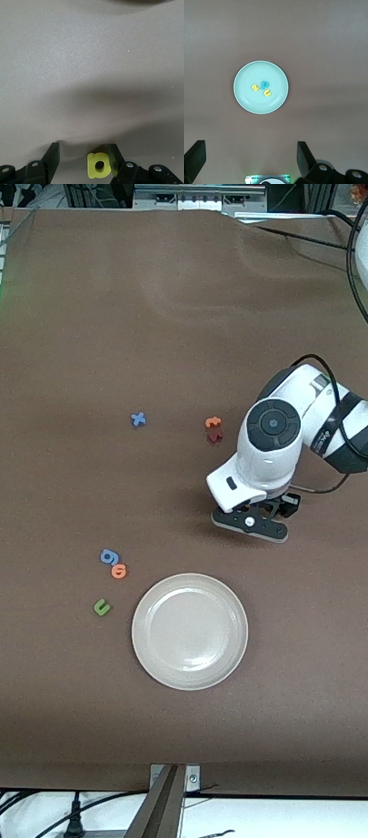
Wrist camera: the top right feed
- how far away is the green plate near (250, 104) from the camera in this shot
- Around 59.9 cm.
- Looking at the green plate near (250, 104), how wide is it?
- Around 20.0 cm, I'd say.
